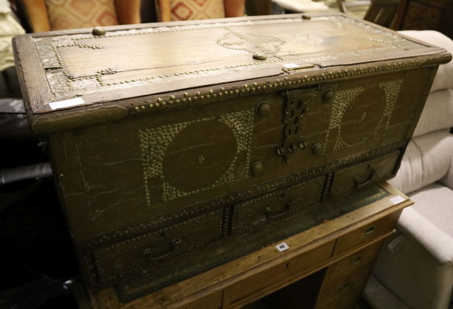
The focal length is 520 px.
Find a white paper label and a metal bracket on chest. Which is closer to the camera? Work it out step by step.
White paper label: at (66, 103), depth: about 97.8 cm
Metal bracket on chest: at (294, 121), depth: about 123.8 cm
Depths: 97.8 < 123.8
Answer: white paper label
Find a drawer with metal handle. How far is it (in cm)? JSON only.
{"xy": [156, 246], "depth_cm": 120.6}
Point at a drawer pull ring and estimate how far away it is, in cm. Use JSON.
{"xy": [165, 255], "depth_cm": 122.2}
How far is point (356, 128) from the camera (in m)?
1.38
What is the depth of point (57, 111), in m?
0.96
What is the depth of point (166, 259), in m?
1.24
